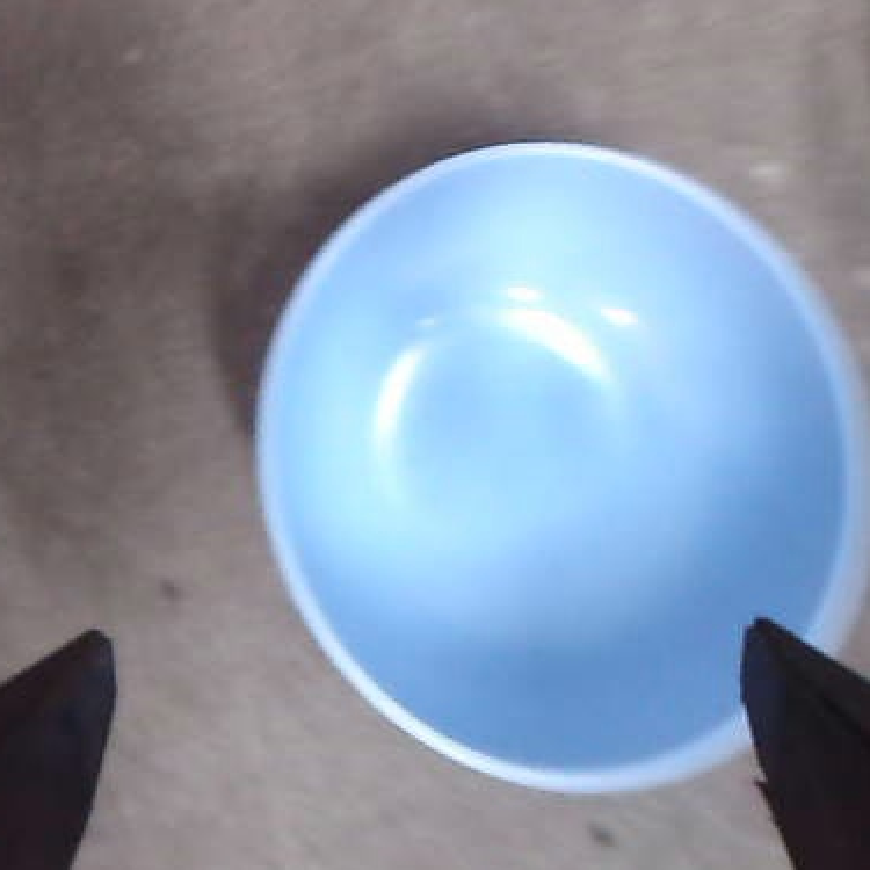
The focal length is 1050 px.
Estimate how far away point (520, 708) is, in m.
0.232
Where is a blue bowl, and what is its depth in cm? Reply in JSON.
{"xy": [567, 435], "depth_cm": 27.3}
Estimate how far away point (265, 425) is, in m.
0.212
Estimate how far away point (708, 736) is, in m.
0.223
